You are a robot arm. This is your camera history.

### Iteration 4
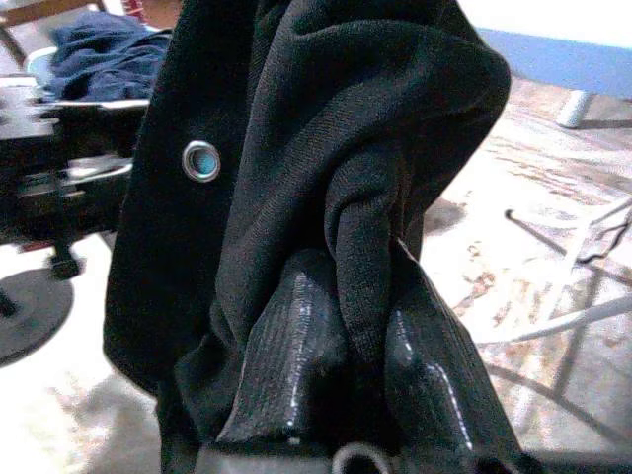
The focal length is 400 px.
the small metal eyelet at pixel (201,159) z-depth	0.117 metres

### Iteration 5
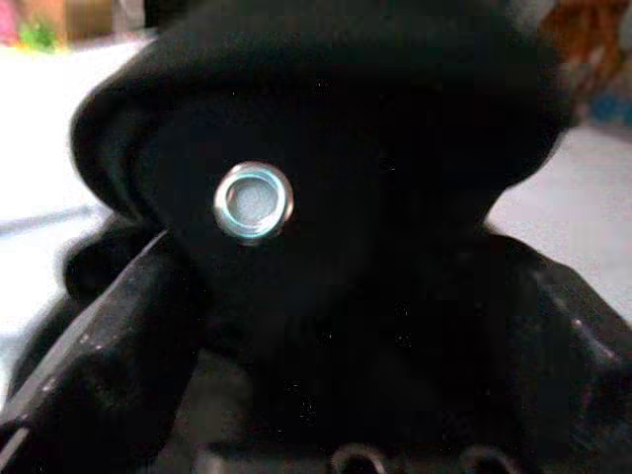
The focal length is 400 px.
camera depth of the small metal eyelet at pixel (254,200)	0.072 metres

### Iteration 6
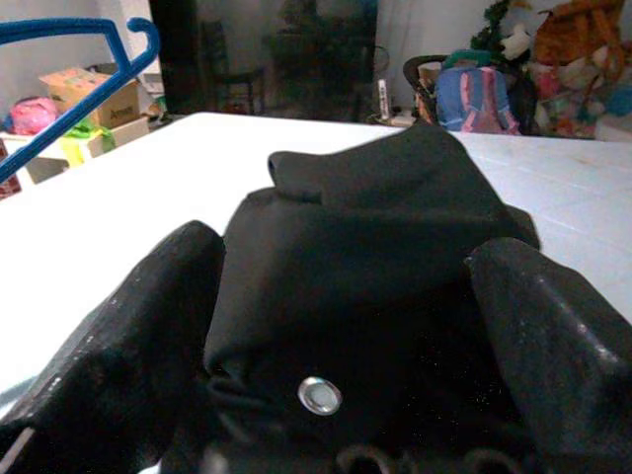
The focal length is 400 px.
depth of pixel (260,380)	0.114 metres
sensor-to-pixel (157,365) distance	0.065 metres

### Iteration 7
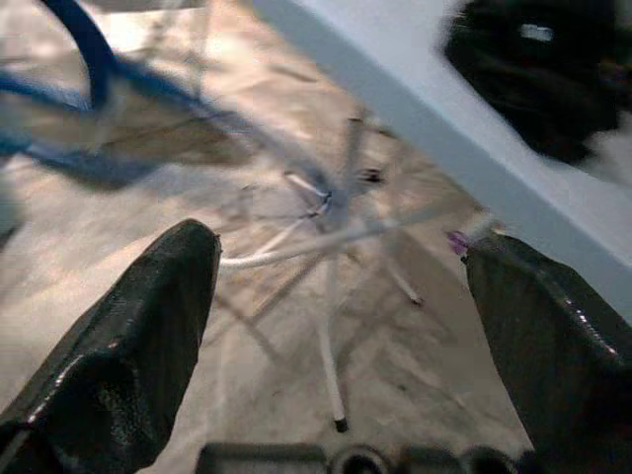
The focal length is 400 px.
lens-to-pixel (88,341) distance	0.059 metres
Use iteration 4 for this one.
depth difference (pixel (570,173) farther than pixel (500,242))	0.202 metres
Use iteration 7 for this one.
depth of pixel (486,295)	0.093 metres
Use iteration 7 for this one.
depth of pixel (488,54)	0.386 metres
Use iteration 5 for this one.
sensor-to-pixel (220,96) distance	0.069 metres
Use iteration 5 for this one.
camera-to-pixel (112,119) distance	0.075 metres
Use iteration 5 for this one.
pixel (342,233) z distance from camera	0.074 metres
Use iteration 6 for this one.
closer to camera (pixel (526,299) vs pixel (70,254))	pixel (526,299)
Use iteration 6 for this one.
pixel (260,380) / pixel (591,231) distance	0.347 metres
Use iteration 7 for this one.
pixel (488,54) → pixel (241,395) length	0.737 metres
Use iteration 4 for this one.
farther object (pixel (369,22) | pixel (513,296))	pixel (513,296)
